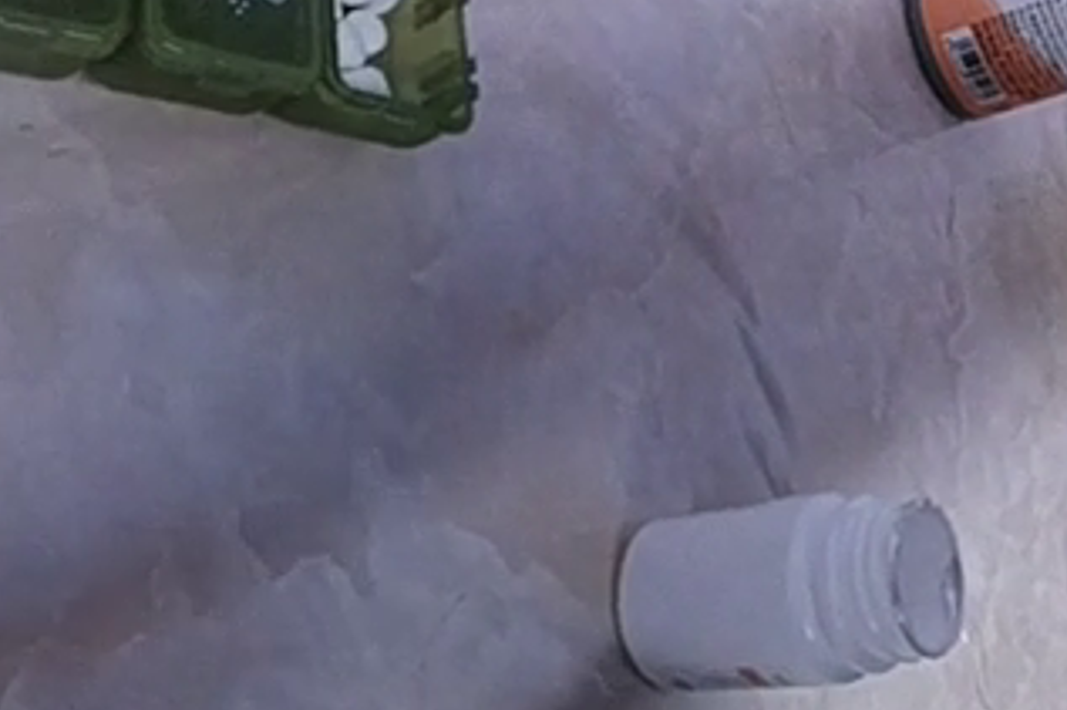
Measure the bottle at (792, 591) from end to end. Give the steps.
Real size ≈ 6.0 cm
Endpoints: (616, 601), (959, 583)
Apparent size = √((959 − 616)² + (601 − 583)²) = 343 px
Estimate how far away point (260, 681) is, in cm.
15.9
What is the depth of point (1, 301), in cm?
13.7
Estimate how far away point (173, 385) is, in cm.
15.4
